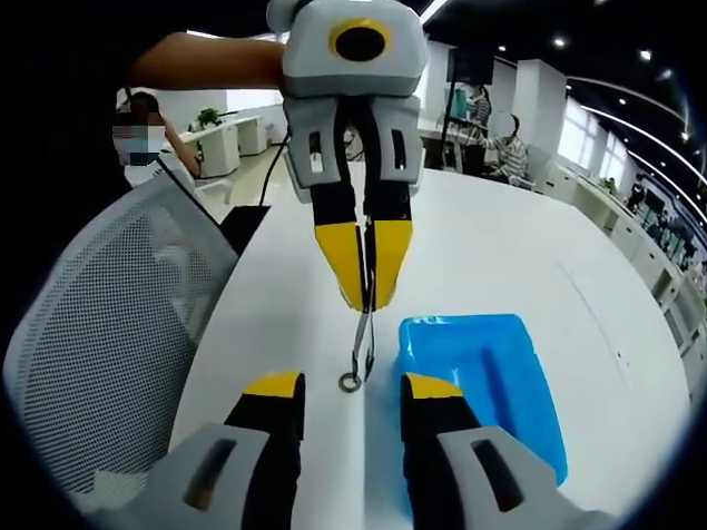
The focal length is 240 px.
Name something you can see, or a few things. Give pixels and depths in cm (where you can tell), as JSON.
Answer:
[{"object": "mesh chair", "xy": [110, 332]}, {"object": "tweezers", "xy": [363, 332]}, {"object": "washer", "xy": [349, 383], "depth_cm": 18.5}]

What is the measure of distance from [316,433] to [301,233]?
283mm

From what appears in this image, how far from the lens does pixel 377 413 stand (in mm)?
164

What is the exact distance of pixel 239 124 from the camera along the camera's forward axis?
3.005 m

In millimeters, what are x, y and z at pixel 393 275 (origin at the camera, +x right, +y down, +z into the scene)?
(21, 5, 120)

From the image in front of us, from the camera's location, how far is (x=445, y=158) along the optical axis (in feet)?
6.694

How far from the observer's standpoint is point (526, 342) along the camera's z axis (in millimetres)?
158

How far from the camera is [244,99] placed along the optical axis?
10.753 feet

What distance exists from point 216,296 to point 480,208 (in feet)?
1.797

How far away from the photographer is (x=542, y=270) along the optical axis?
32.0 centimetres

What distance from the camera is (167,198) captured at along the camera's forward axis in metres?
0.206

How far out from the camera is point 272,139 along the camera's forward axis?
3.822 meters

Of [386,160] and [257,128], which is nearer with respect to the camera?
[386,160]

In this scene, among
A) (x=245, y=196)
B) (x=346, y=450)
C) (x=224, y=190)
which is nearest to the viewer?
(x=346, y=450)

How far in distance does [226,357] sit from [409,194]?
8.31 inches

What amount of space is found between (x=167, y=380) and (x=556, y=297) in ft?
1.746

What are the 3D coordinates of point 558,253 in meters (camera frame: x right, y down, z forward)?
(0.445, -0.029, 0.368)

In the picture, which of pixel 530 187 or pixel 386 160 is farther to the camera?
pixel 530 187
